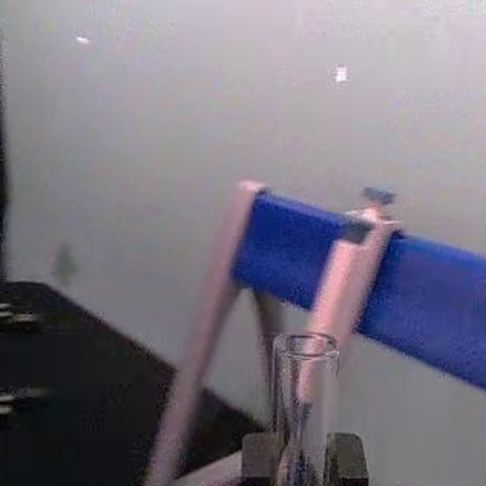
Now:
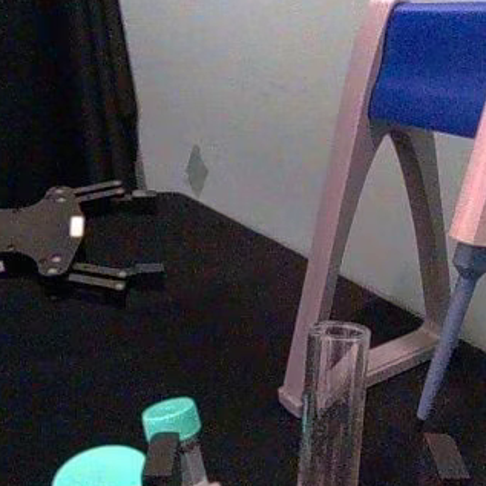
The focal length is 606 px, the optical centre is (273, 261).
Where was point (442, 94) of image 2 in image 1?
[290, 273]
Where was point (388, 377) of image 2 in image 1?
out of view
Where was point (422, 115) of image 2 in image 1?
[275, 286]
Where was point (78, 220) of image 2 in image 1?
out of view
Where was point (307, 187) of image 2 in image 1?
[174, 301]
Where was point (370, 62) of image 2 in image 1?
[237, 236]
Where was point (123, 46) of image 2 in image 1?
out of view
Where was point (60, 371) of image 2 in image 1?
out of view
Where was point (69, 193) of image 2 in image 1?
out of view
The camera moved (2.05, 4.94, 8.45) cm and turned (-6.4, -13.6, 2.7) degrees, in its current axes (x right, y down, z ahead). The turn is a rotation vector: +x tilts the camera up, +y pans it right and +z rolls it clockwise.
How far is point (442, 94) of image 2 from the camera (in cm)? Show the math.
Match in image 1: (290, 273)
Lens distortion: small
With the camera's turn undone = (290, 273) rotated by (6.4, 13.6, -2.7) degrees = (437, 200)
Shift in y = 200 − 94 = 106 px
Pixels from centre = 200 − 261 = -61 px
Depth = (focal length × move down − pixels from centre × move ahead) / shift = (606 × 4.94 − (-61) × 8.45) / 106 = (2993.64 − (-515.45)) / 106 = 3509.09 / 106 = 33.1 cm
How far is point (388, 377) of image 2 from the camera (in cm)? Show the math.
Match in image 1: out of view, so can't triangulate
Depth ≈ 46.8 cm
